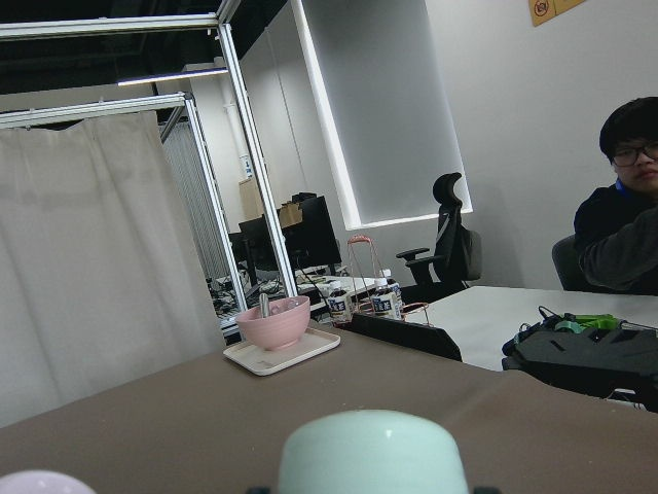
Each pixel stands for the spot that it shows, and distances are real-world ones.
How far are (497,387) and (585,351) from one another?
0.14m

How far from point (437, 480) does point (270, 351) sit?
108.7 cm

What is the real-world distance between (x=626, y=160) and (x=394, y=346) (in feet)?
2.59

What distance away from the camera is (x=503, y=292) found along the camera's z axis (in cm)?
157.5

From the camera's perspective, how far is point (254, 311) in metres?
1.29

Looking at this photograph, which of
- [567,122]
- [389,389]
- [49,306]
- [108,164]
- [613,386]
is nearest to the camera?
[613,386]

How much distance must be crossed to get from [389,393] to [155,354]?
1.31 meters

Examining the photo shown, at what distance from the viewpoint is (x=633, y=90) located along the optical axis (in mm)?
2235

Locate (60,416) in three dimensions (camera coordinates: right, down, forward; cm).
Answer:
(-62.4, 39.4, 109.5)

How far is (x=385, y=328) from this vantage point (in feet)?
3.45

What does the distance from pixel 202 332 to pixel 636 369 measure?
1598 millimetres

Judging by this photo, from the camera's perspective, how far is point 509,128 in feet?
9.45

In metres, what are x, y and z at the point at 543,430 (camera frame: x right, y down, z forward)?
(0.254, 0.221, 0.567)

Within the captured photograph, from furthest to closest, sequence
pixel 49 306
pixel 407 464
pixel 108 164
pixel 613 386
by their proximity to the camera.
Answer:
pixel 108 164
pixel 49 306
pixel 613 386
pixel 407 464

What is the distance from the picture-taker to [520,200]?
9.646 feet

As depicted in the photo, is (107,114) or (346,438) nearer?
(346,438)

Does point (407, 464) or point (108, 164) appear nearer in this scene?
point (407, 464)

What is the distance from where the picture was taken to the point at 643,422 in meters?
0.53

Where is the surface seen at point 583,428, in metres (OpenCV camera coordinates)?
(0.293, 0.212, 0.549)

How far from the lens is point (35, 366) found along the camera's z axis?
1632 mm

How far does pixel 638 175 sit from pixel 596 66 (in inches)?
57.04

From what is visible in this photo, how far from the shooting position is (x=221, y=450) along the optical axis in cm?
72.6

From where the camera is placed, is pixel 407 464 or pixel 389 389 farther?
pixel 389 389
